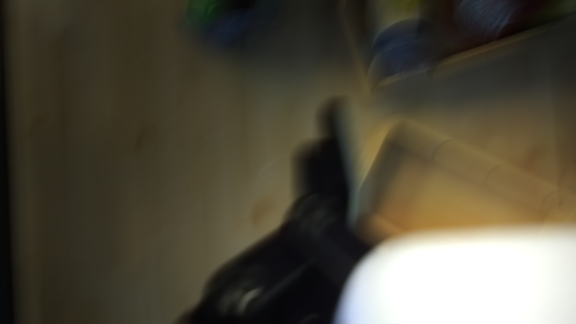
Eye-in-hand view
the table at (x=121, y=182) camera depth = 63.3 cm
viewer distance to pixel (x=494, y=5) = 49.7 cm
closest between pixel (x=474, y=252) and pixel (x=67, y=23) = Pixel (x=474, y=252)
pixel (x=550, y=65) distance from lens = 64.4 cm
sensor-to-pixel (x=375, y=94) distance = 63.7 cm
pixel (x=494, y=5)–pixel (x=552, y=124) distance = 22.8 cm
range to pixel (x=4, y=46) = 61.7 cm
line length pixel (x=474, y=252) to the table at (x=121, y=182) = 60.3 cm
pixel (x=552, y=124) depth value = 64.9 cm
